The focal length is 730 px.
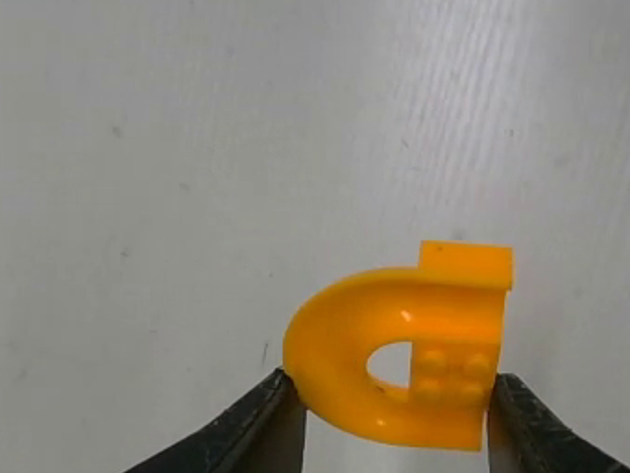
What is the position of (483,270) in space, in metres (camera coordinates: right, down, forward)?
(0.027, 0.005, 0.115)

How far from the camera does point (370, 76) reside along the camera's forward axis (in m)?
0.254

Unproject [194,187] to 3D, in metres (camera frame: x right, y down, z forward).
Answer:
(-0.042, -0.017, 0.272)

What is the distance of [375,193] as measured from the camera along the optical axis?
25.3 centimetres

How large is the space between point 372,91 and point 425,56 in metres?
0.022

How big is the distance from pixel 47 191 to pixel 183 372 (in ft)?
0.279

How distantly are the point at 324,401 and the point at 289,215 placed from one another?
13.0cm

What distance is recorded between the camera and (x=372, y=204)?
25.3cm

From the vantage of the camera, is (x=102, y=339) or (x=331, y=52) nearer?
(x=331, y=52)

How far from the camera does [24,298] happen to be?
11.43 inches

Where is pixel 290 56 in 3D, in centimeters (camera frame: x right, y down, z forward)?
(-0.7, -6.2, 26.2)

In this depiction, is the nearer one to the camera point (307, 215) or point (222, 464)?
point (222, 464)

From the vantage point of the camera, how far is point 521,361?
0.237 m

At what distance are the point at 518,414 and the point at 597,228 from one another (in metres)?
0.140

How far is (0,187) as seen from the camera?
29.3 cm

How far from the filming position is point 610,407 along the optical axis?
228 mm

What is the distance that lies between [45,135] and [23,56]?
0.099 feet

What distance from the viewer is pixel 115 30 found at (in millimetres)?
281

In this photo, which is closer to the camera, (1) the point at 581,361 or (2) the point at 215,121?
(1) the point at 581,361

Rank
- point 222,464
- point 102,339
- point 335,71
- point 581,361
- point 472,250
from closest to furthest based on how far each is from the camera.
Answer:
point 222,464, point 472,250, point 581,361, point 335,71, point 102,339

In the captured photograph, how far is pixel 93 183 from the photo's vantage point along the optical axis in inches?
11.13

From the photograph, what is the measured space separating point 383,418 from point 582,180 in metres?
0.131

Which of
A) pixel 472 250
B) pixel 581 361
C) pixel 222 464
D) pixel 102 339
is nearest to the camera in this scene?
pixel 222 464
